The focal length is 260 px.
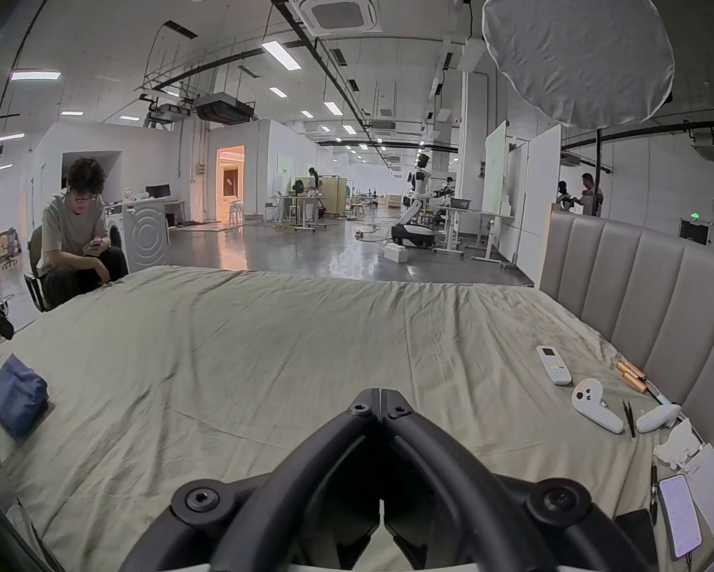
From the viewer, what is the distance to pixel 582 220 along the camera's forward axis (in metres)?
0.634

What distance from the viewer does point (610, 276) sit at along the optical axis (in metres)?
0.501

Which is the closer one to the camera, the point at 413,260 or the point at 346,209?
the point at 413,260

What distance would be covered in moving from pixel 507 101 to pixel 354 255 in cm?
524.7

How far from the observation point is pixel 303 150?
23.594 feet

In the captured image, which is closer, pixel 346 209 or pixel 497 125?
pixel 497 125

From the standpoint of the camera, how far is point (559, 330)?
601 millimetres

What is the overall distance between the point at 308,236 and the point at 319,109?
4580 mm

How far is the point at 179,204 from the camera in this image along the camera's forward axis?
19.991 feet

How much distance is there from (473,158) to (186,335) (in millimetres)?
6011

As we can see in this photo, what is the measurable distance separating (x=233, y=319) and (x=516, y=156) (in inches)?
160.19

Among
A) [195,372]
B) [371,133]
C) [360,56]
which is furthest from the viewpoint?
[371,133]

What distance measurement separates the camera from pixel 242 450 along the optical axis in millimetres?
300

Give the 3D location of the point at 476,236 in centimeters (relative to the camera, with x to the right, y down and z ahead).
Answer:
(248.2, -102.6, 497.4)

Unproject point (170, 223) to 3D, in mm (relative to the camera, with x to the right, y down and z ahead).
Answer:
(-5187, -1670, 5893)

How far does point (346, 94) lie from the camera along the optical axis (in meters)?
6.258

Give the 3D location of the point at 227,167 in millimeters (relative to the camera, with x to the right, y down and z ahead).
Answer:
(-3983, -3504, 6726)

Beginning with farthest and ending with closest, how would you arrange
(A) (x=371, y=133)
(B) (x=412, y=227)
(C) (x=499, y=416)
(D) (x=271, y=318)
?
(A) (x=371, y=133) > (B) (x=412, y=227) > (D) (x=271, y=318) > (C) (x=499, y=416)

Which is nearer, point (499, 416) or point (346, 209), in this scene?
point (499, 416)

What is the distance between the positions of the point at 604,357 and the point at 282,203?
7.054 metres

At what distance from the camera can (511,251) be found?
3.281 meters

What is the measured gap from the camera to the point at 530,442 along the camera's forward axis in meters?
0.294

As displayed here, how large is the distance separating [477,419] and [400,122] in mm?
8174
